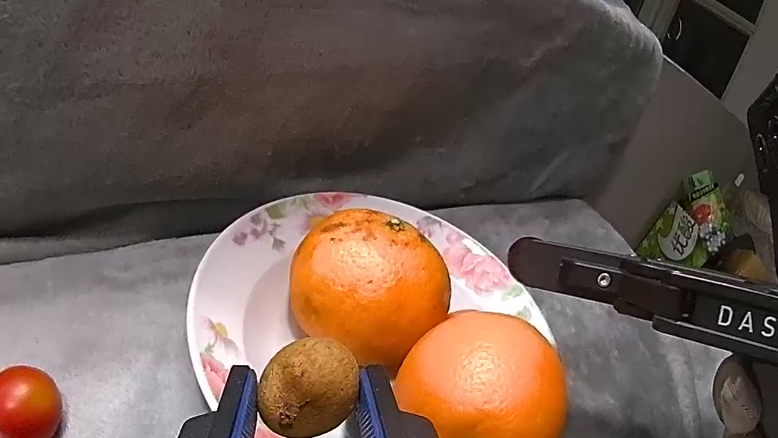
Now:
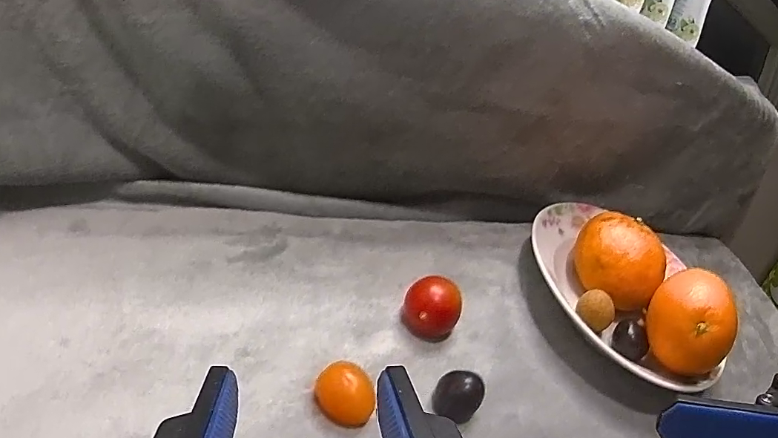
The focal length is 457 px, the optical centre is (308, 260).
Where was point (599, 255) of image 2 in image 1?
[309, 292]
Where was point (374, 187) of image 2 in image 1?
[3, 222]
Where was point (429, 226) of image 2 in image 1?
[81, 261]
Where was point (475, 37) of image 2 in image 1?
out of view
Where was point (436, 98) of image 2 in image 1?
[20, 94]
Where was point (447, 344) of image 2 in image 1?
out of view
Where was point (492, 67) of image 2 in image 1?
[91, 27]
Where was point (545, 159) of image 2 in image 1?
[241, 139]
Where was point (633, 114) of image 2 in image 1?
[402, 50]
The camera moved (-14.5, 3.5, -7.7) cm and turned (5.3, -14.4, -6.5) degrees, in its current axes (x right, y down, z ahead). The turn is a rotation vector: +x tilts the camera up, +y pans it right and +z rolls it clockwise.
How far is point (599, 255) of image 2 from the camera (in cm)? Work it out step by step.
In image 1: (309, 292)
Lens distortion: too large to triangulate
Depth ≈ 25.2 cm
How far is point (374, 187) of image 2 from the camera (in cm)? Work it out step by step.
In image 1: (3, 222)
Lens distortion: too large to triangulate
Depth ≈ 30.7 cm
